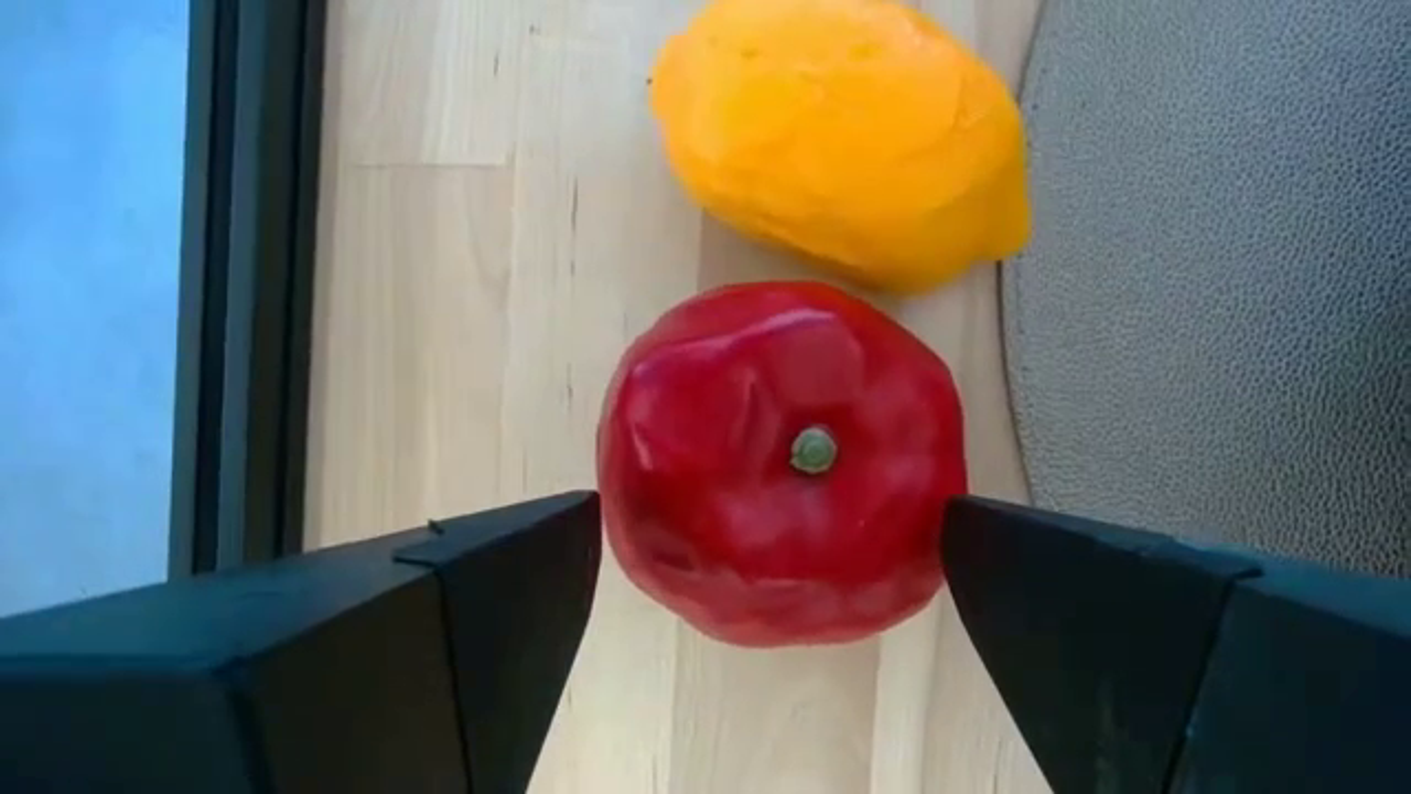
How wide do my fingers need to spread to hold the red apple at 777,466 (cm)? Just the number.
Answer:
5.6
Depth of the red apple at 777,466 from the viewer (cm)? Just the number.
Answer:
10.5
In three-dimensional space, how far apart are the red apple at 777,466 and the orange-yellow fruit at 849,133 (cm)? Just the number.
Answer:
6.3
